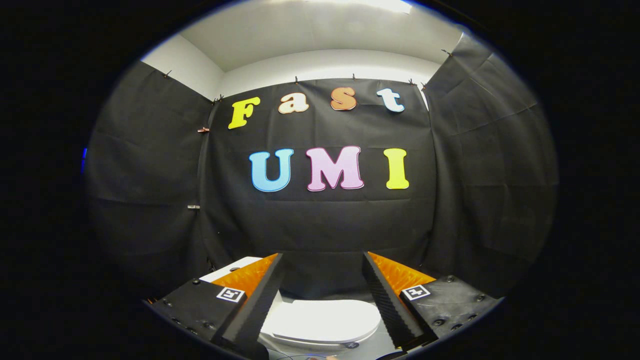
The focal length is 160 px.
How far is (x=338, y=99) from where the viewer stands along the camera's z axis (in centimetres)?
121.9

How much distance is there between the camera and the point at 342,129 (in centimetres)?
113.2

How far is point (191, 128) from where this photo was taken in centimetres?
112.6

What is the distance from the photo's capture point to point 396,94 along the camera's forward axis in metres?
1.153

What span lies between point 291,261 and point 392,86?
1918 millimetres

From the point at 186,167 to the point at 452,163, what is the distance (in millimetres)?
2043

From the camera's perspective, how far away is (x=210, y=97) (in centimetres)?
148.1

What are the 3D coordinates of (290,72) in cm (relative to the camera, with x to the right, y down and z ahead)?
(-39.4, -151.8, 142.5)

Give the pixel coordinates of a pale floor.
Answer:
[373, 345]

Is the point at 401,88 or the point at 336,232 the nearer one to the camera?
the point at 336,232

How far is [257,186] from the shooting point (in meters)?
1.076

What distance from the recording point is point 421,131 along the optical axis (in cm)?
103.9

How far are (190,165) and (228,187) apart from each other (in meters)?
0.498

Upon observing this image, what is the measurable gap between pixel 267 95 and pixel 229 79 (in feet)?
3.802

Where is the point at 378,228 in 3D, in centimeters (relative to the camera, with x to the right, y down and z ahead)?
(33.6, 29.8, 96.1)

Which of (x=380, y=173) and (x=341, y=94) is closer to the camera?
(x=380, y=173)

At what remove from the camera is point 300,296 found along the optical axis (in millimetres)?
956

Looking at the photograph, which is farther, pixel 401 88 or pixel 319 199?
pixel 401 88
